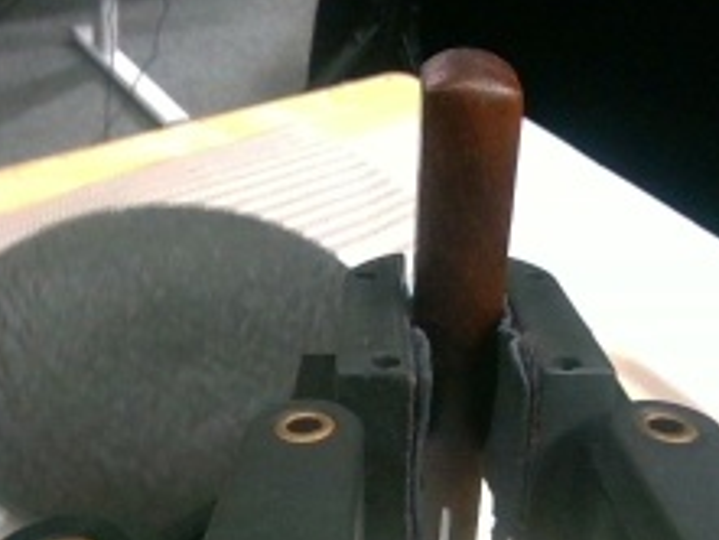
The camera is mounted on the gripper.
Say how far the metal fork at <463, 229> is from the spot at pixel <76, 229>. Answer in millimeters.
=> 329
Say how far the spot at pixel <359, 479> is from the spot at pixel <8, 99>. Answer in millimeters.
=> 1794
Say how far the spot at pixel <144, 40> is from the spot at pixel <281, 167>. Answer in millimeters.
=> 1658
Say how far the spot at pixel <138, 76> is from the spot at pixel <151, 69>. Answer in millimeters.
=> 101
